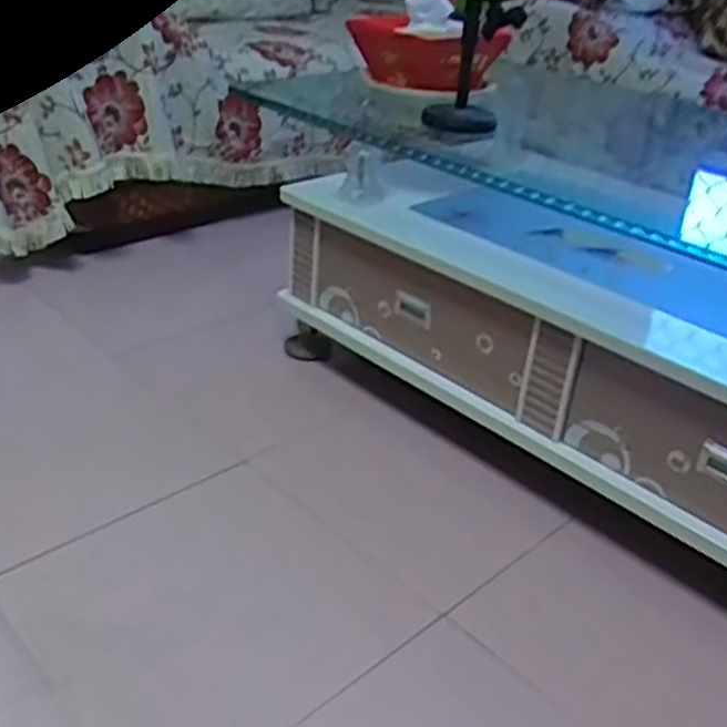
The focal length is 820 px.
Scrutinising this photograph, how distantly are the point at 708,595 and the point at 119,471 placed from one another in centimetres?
119.7

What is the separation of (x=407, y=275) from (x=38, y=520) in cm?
102.5

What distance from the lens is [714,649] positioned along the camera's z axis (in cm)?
108.9

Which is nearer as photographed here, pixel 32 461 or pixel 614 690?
pixel 614 690

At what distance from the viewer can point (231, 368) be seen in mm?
1676

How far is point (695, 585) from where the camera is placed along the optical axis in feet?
3.615

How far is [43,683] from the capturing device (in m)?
0.905

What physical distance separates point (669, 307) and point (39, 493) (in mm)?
1353

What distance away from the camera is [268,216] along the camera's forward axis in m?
1.982

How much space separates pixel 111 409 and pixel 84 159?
53.3 centimetres

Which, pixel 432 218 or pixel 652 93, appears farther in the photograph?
pixel 652 93

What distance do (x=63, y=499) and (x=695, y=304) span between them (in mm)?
1353

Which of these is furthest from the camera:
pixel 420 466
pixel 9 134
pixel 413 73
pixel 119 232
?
pixel 119 232

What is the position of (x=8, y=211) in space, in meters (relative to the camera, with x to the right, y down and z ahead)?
(-0.738, -0.317, 1.701)

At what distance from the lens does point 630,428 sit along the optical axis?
1.086m

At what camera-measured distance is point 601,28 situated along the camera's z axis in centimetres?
203.7

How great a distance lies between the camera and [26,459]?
1774 mm

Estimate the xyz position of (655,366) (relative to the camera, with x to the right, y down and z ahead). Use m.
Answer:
(0.363, 0.003, 1.017)

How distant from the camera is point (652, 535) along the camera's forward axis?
111.4 cm

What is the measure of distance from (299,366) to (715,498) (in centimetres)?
80.7

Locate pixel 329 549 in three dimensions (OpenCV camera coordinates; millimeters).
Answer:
(-46, 251, 1110)

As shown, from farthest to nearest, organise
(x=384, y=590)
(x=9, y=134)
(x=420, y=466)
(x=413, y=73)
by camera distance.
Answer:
1. (x=9, y=134)
2. (x=420, y=466)
3. (x=413, y=73)
4. (x=384, y=590)
